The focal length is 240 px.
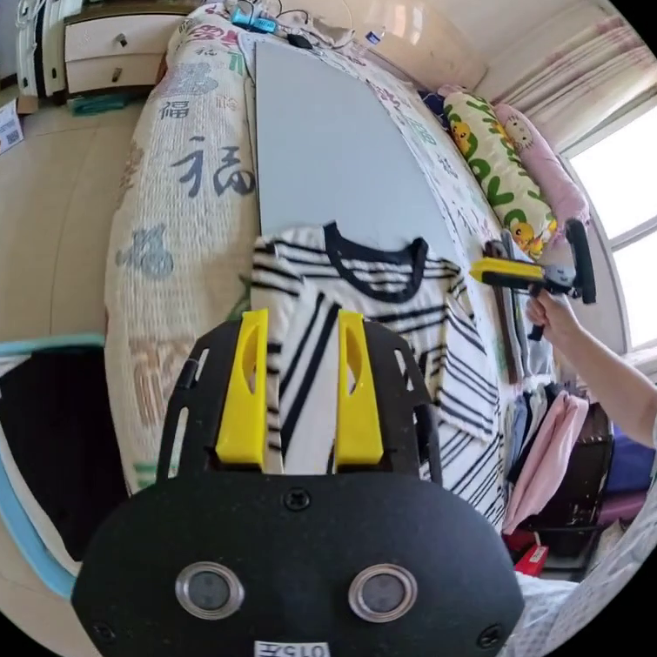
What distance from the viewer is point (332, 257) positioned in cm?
29.0

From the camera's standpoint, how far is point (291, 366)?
0.234 metres

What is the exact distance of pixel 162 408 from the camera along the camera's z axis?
0.182 m

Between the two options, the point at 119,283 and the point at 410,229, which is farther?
the point at 410,229

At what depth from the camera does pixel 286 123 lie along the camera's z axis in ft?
1.072

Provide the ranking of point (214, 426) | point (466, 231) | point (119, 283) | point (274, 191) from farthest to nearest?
point (466, 231) → point (274, 191) → point (119, 283) → point (214, 426)

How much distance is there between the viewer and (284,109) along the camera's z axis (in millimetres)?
335

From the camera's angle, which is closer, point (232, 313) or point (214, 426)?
point (214, 426)

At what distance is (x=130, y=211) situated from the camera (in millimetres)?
202

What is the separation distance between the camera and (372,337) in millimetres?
102

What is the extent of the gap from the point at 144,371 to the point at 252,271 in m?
0.145

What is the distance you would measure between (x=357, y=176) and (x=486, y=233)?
0.608 m

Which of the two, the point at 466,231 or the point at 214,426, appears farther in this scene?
the point at 466,231

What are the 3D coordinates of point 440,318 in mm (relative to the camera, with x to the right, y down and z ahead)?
(188, -15, 385)

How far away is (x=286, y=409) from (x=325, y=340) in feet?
0.269

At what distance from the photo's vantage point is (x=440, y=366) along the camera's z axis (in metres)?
0.353

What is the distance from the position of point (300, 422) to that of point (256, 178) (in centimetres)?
30.2

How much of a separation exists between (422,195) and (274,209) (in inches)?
15.80

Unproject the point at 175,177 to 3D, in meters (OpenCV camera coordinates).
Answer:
(-0.190, -0.188, 0.229)

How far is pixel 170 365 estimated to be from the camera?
0.641 ft

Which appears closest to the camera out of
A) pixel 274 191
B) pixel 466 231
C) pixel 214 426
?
pixel 214 426

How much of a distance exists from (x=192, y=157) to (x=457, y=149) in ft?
4.416

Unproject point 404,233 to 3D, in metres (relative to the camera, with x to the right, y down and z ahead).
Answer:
(0.136, -0.164, 0.400)
